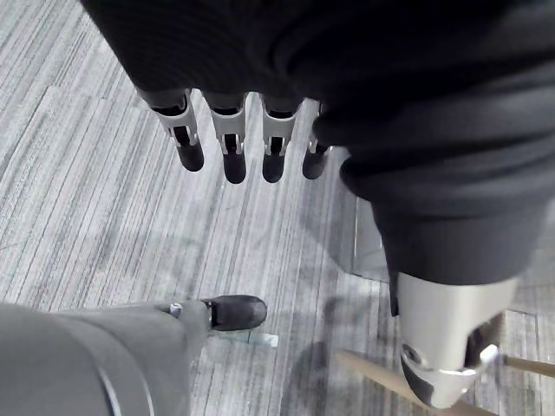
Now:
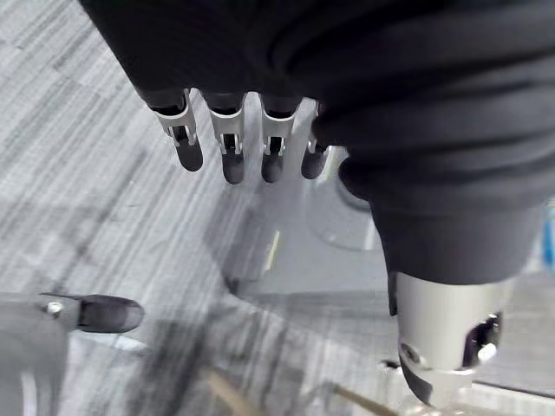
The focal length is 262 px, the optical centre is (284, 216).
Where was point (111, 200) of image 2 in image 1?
[210, 208]
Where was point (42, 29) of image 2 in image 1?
[113, 78]
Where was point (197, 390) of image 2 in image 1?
[340, 376]
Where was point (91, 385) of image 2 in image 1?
[240, 381]
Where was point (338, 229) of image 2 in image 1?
hidden
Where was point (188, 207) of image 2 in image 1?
[277, 196]
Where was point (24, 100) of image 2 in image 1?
[120, 142]
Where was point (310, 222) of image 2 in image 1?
hidden
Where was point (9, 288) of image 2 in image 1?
[153, 304]
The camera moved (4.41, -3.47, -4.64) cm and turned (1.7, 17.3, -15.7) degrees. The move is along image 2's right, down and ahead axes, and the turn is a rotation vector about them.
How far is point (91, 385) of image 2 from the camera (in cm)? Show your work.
In image 1: (240, 381)
Lens distortion: small
With the camera's turn undone = (240, 381) rotated by (-1.7, -17.3, 15.7) degrees = (97, 383)
Parallax in x = 97 − 91 = 6 px, too small to triangulate
Estimated depth ≈ 46.0 cm
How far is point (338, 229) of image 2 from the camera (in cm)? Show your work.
In image 1: hidden, so can't triangulate
Estimated depth ≈ 38.0 cm
